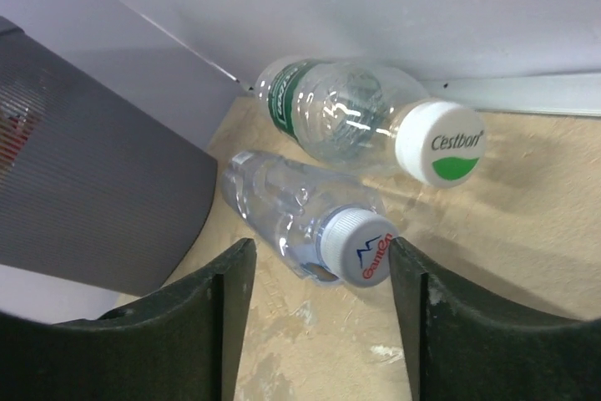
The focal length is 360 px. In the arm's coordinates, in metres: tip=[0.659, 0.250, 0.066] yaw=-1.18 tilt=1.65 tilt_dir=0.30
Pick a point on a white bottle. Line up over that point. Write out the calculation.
White bottle: at (354, 109)
Spot straight below the gripper: (321, 243)
Error right in the picture ≈ 0.032 m
Error up in the picture ≈ 0.058 m
Picture right, in the arm's axes = (cos(yaw), sin(yaw)) = (cos(-1.18), sin(-1.18)) = (0.381, -0.925)
Picture up, in the arm's axes = (-sin(yaw), cos(yaw)) = (0.925, 0.381)
Move = error right * picture right + error up * picture up = 0.032 * (0.381, -0.925) + 0.058 * (0.925, 0.381) = (0.066, -0.008) m
New position = tip + move = (0.659, 0.250) + (0.066, -0.008) = (0.725, 0.242) m
Length of the move = sqrt(0.066^2 + (-0.008)^2) = 0.066 m
Lined up before the move (within 0.02 m)? 0.066 >= 0.02, so no
